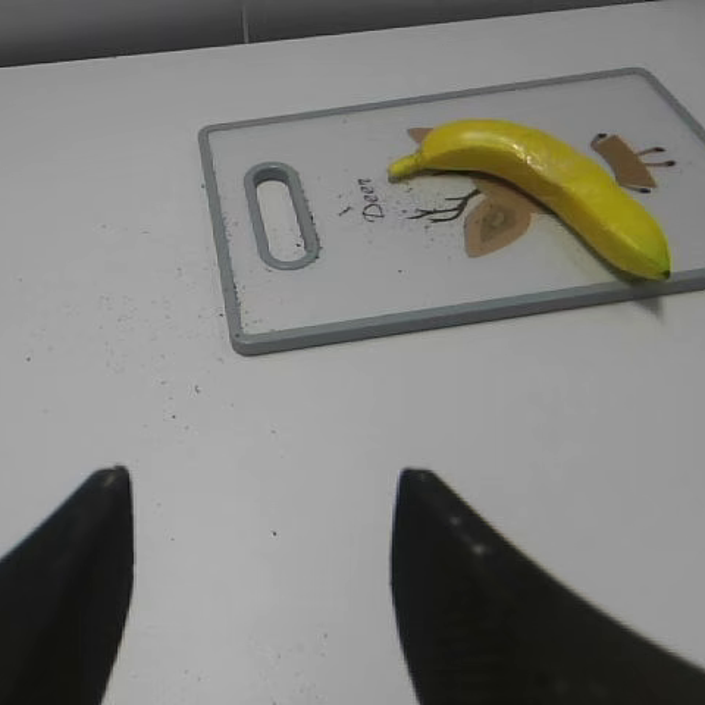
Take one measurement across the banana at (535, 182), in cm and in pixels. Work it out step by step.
Real size ≈ 16.2 cm
Edge pixels: (424, 139), (664, 233)
Size in pixels = √((664 - 424)² + (233 - 139)²) = 258 px
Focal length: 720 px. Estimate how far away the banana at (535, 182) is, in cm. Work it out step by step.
Depth = focal length × real size / size in pixels = 720 × 16.2 / 258 = 45.2 cm
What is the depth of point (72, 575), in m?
0.086
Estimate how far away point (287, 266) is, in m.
0.462
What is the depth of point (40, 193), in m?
0.529
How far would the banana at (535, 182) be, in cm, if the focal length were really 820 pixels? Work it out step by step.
Depth = focal length × real size / size in pixels = 820 × 16.2 / 258 = 51.5 cm
